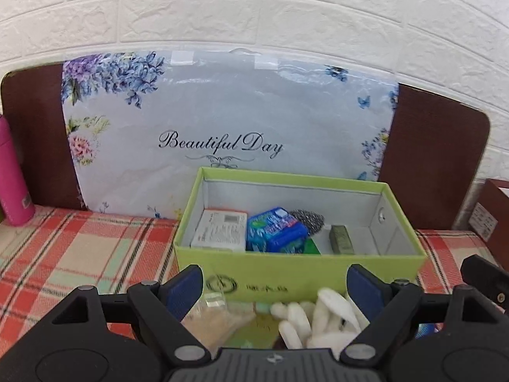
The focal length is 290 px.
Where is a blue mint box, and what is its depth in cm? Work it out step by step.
Position in the image: (274, 230)
Edge pixels: (246, 228), (307, 231)
Size in the image = √((307 - 246)² + (231 - 228)²) = 61 px
Actual size ≈ 7.1 cm
Depth = focal length × actual size / size in the image = 290 × 7.1 / 61 = 33.8 cm
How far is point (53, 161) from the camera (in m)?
0.378
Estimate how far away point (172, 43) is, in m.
0.328
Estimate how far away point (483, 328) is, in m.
0.058
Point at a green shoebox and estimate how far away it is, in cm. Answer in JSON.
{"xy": [387, 246], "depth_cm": 38.9}
